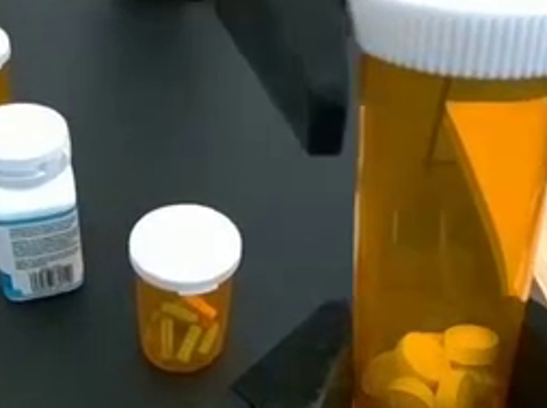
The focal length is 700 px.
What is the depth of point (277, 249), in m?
0.39
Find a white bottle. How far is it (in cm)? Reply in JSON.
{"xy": [18, 132], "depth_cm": 29.3}
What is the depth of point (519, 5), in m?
0.06
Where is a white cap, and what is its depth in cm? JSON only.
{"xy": [465, 14], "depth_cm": 6.2}
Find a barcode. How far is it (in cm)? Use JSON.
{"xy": [52, 277], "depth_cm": 32.5}
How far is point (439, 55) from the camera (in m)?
0.07
